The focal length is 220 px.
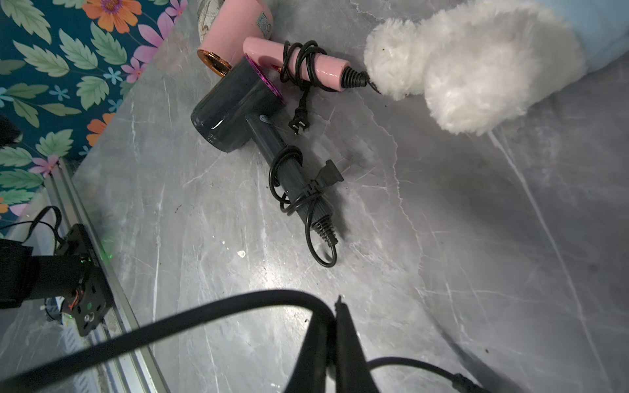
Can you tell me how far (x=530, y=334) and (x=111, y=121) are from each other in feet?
2.551

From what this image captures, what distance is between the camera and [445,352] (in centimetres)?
20.5

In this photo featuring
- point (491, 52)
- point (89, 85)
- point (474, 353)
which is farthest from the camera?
point (89, 85)

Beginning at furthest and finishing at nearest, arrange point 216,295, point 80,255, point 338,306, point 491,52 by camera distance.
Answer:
point 80,255 > point 216,295 > point 491,52 > point 338,306

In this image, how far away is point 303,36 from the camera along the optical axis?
1.171 ft

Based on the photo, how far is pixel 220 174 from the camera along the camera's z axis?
0.352 metres

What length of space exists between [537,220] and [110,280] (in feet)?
2.000

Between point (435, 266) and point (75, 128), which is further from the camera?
point (75, 128)

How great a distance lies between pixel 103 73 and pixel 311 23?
0.525 meters

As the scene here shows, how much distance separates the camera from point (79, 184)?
48.6cm

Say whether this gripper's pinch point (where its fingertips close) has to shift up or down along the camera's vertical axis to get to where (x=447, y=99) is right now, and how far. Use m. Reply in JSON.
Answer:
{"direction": "up", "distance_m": 0.106}

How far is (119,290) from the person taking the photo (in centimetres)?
37.1

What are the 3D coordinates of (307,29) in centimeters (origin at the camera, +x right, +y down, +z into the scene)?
(-2.8, -24.4, 35.8)

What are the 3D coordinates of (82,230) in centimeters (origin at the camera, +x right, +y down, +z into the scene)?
(-47.8, 7.2, 43.5)

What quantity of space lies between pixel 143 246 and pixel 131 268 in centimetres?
3.9

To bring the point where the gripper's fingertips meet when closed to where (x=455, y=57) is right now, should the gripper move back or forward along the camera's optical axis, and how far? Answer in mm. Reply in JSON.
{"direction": "forward", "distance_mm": 36}

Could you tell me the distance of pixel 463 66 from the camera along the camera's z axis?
0.422 ft

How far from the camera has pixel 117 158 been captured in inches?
18.13

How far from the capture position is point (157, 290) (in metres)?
0.343

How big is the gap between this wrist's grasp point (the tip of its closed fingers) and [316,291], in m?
0.173

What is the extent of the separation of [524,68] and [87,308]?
2.029 ft

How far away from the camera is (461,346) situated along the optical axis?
0.202m

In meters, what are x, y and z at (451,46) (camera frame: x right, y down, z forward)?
(0.078, -0.083, 0.136)

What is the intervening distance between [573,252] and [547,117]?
123 millimetres

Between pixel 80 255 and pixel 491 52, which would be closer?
pixel 491 52

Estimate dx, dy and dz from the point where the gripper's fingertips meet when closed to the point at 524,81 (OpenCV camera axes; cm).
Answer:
(11.0, -10.7, 2.7)

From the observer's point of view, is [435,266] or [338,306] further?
[435,266]
